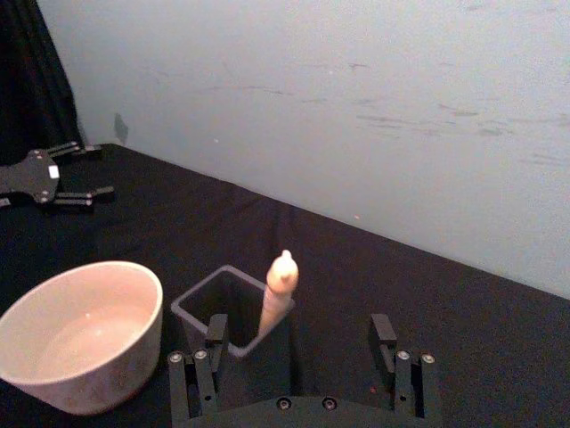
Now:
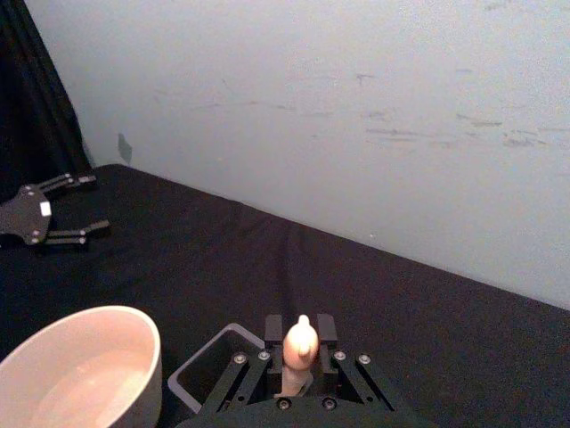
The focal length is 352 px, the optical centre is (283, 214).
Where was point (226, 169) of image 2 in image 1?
[222, 151]
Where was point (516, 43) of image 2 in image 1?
[492, 41]
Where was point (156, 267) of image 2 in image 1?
[152, 237]
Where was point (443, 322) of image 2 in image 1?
[418, 292]
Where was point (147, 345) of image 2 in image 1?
[150, 301]
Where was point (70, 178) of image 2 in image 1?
[77, 146]
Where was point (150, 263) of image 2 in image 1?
[147, 234]
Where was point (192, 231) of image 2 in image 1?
[187, 207]
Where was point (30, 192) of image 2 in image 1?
[39, 156]
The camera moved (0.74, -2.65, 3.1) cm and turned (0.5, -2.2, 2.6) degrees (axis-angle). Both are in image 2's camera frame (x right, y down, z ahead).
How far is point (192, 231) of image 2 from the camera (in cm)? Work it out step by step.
Match in image 1: (187, 207)
Lens distortion: small
Without the rotation = (187, 207) rotated by (-0.5, 2.2, -2.6) degrees = (201, 214)
Shift in y = 214 - 231 = -17 px
Pixels from centre = 214 - 214 = 0 px
Depth = (focal length × move down - pixels from centre × move ahead) / shift = (352 × (-2.65) - 0 × 3.1) / (-17) = (-932.8 - 0) / (-17) = -932.8 / (-17) = 54.9 cm
